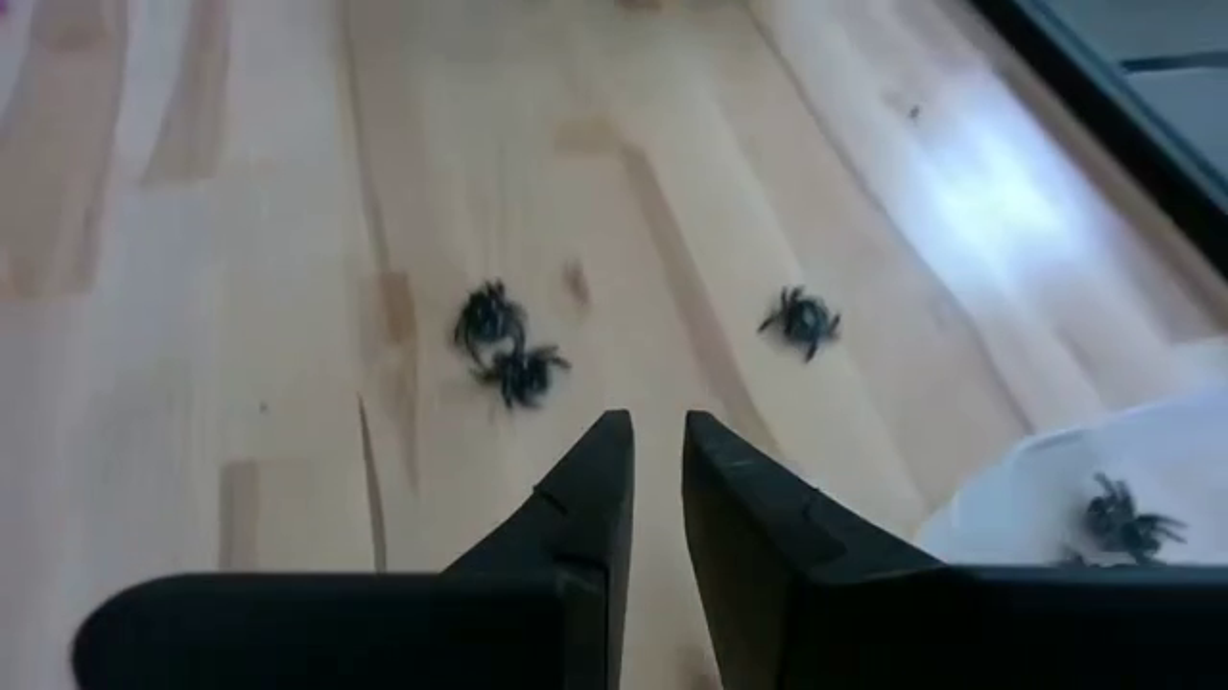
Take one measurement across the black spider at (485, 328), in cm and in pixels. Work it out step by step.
Physical size ≈ 2.5 cm
Edge pixels: (463, 346), (518, 303)
Size in the image = √((518 - 463)² + (346 - 303)²) = 70 px
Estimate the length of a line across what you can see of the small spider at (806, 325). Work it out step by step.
Physical size ≈ 2.2 cm
Edge pixels: (779, 307), (828, 340)
Size in the image = √((828 - 779)² + (340 - 307)²) = 59 px
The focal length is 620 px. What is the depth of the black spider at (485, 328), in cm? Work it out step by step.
Distance = focal length × physical size / size in the image = 620 × 2.5 / 70 = 22.1 cm
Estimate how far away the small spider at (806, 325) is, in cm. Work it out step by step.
Distance = focal length × physical size / size in the image = 620 × 2.2 / 59 = 23.1 cm
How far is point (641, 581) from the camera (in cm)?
18.6
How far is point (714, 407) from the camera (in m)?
0.217
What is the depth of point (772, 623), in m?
0.067
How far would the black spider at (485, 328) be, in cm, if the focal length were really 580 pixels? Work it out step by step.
Distance = focal length × physical size / size in the image = 580 × 2.5 / 70 = 20.7 cm
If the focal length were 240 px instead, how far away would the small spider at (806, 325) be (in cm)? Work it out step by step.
Distance = focal length × physical size / size in the image = 240 × 2.2 / 59 = 8.9 cm
